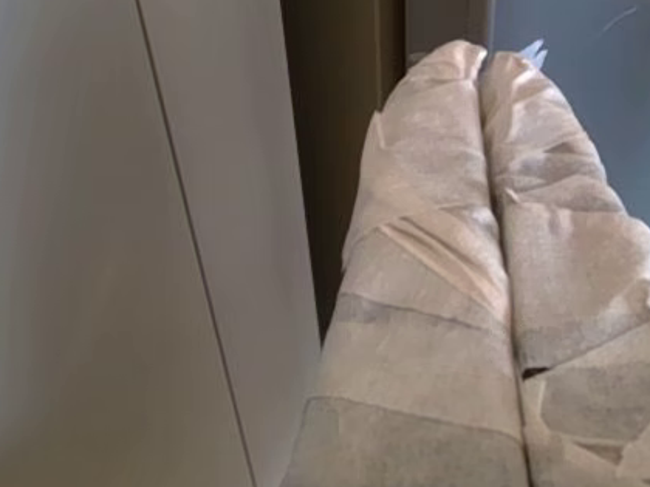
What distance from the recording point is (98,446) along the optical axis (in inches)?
20.35

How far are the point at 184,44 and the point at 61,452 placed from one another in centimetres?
21.1

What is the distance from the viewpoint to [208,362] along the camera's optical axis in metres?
0.55

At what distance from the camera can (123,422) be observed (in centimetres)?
52.3

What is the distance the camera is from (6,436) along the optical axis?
18.14 inches

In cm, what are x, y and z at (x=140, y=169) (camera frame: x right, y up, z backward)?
(-7.6, 3.2, -42.6)

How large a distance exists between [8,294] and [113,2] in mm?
125

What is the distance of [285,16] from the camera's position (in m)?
0.47

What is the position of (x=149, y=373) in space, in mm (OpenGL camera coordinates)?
(-86, -63, -518)

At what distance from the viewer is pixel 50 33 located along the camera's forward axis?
0.35 m

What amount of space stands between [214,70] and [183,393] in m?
0.20

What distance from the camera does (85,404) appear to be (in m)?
0.49

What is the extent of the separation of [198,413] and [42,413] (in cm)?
11.9

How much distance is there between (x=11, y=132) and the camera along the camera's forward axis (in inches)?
14.28

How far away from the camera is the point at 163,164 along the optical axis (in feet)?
1.43

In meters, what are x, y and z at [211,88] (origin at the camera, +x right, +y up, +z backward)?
(-0.048, 0.067, -0.432)
